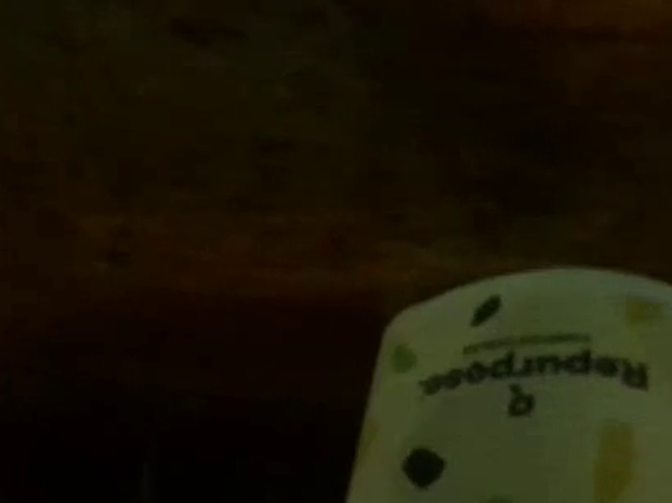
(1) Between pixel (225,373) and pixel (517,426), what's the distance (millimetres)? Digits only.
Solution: 76
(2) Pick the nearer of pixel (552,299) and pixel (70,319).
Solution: pixel (552,299)
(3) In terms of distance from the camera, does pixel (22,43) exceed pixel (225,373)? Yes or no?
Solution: no
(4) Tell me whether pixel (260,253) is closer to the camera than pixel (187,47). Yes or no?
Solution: no
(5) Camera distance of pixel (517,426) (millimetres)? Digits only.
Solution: 178
